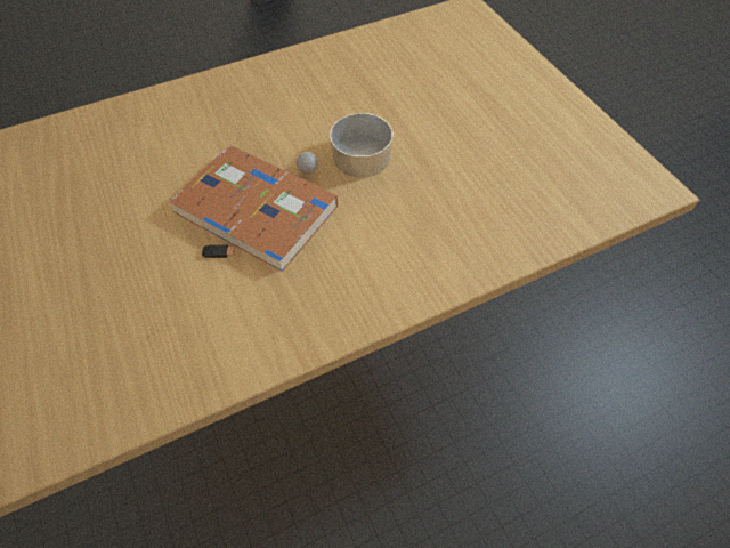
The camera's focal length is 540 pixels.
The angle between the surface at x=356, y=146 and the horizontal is 0 deg.
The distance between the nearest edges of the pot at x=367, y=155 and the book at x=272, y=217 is 7 cm.
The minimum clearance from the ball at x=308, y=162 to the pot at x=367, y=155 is 3 cm.
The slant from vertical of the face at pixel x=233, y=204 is 90 deg.
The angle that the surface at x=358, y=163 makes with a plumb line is 2 deg.
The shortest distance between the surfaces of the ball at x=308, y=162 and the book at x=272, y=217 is 2 cm.
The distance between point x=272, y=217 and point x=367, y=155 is 19 cm.
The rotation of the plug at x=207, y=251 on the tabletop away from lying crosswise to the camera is 1 deg.
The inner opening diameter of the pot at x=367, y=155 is 11 cm.
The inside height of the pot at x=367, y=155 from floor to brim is 5 cm.
